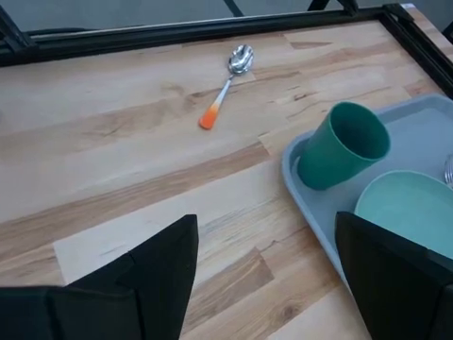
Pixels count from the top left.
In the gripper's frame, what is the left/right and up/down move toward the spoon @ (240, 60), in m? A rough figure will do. 0.01 meters left, 0.06 meters up
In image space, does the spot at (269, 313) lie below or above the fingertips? below
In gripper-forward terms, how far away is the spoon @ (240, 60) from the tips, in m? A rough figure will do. 0.40 meters
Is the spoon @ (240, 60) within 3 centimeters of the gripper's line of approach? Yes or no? no
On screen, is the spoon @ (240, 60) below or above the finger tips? above
